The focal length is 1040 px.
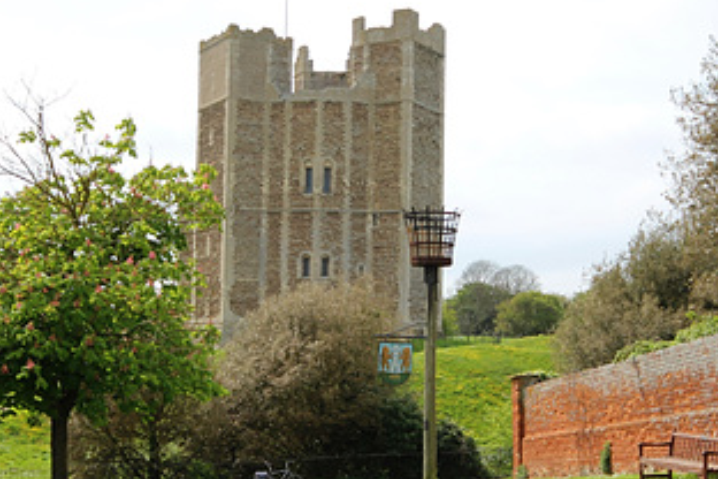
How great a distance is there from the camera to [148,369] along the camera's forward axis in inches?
699

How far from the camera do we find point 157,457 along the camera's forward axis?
2830cm

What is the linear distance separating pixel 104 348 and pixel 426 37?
54.8 metres

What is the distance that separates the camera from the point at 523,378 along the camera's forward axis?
27788 millimetres

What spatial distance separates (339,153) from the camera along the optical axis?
67.7 meters

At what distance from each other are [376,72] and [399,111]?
3024mm

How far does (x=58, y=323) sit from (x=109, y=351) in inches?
38.9

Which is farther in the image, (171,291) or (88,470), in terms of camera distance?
(88,470)

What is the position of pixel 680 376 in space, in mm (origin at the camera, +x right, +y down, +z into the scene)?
(5539, 2365, 17929)

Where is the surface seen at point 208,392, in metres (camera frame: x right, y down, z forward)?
(-2.80, 2.84, 19.31)

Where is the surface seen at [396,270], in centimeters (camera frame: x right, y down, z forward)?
(243, 200, 6683)

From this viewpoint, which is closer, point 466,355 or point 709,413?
point 709,413

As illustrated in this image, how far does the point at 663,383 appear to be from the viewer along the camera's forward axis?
735 inches

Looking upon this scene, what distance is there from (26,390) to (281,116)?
2041 inches

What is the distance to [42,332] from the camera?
16432 millimetres

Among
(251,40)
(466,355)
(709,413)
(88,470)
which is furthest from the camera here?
(251,40)

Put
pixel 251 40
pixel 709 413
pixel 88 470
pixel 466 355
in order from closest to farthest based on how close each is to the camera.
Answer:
1. pixel 709 413
2. pixel 88 470
3. pixel 466 355
4. pixel 251 40

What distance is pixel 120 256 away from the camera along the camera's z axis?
19.0m

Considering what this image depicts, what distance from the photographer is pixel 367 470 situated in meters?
31.8

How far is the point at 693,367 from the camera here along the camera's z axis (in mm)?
17357

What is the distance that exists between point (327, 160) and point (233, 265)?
9.14 m

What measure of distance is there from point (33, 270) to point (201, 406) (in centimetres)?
1322

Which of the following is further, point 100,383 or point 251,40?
point 251,40
